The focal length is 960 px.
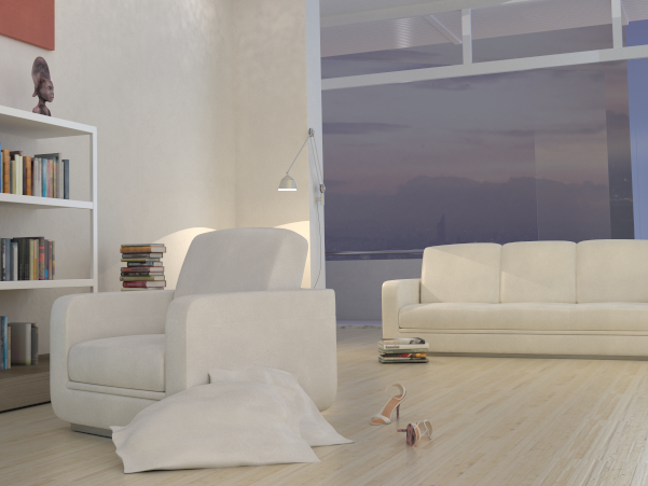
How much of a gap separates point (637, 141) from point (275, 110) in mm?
3848

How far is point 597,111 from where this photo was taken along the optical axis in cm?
995

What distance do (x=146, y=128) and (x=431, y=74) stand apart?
4361mm

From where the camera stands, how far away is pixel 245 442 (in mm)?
3302

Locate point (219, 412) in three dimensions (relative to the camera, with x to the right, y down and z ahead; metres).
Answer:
(-0.37, 0.59, 3.36)

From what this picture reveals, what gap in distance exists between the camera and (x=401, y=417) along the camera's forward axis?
14.2ft

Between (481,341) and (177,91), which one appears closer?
(481,341)

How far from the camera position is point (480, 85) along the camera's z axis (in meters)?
16.0

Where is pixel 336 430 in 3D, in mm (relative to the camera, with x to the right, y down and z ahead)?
(51, 771, 3985)

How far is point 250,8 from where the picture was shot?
851 cm

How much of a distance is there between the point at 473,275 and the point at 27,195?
3.88 meters

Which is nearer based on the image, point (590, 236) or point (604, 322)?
point (604, 322)

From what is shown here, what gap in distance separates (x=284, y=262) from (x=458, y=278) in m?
3.90

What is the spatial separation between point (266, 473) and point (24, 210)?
10.7ft

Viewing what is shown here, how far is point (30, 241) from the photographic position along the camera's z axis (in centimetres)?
524

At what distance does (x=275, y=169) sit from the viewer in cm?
839

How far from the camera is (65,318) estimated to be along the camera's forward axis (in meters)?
4.02

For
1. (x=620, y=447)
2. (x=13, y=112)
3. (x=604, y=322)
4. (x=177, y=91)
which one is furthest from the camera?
(x=177, y=91)

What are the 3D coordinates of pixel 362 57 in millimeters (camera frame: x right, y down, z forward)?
(642, -3075, 15800)

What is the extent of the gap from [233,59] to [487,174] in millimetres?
8240

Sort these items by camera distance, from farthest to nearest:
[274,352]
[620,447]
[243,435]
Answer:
[274,352]
[620,447]
[243,435]

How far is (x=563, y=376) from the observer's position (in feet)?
19.2

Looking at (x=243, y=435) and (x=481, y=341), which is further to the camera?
(x=481, y=341)
